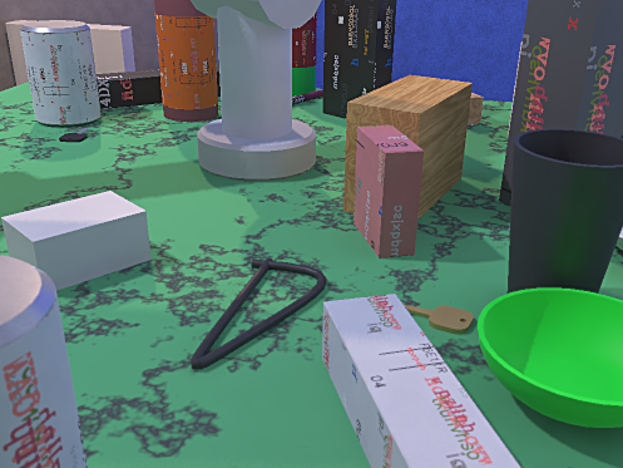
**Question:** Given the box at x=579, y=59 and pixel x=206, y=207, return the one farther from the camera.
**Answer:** pixel x=206, y=207

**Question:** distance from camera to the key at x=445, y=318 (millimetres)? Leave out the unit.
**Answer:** 421

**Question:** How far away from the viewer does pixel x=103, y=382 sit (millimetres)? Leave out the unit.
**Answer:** 365

